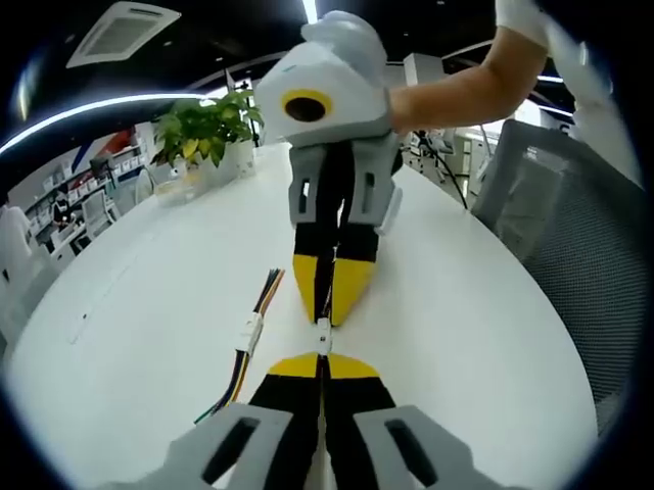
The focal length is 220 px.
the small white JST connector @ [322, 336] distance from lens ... 0.146 m
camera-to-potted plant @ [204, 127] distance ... 0.460 m
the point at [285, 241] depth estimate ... 0.259 m
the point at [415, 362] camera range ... 0.118 m
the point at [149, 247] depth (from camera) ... 0.309 m
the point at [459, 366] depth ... 0.107 m
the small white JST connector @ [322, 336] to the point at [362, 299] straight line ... 0.046 m
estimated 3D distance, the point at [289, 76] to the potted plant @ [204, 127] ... 0.566 m
